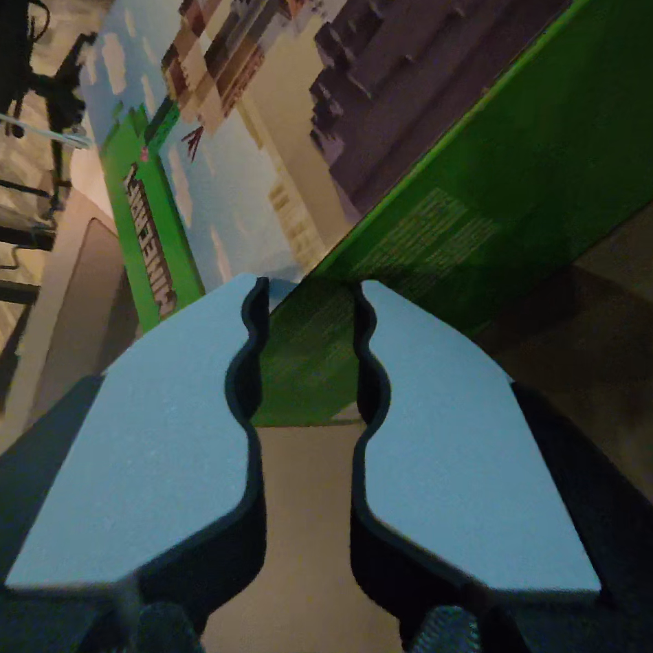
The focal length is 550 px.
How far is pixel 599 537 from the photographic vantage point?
7.0 cm

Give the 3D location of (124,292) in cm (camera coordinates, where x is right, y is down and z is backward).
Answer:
(-14.8, -2.5, -40.0)

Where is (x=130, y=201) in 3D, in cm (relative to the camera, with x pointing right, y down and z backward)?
(-7.3, -4.7, -20.4)

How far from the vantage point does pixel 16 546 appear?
6.6 cm

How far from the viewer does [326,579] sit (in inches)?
9.25

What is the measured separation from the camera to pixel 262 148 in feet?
0.498

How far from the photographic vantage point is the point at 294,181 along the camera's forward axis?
14.1 cm

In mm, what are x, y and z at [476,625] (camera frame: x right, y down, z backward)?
(16, 32, -59)

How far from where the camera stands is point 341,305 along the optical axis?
147 millimetres

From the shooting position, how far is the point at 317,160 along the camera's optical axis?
0.446 ft

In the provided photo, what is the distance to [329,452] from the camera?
0.795ft

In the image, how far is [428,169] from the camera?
0.382ft
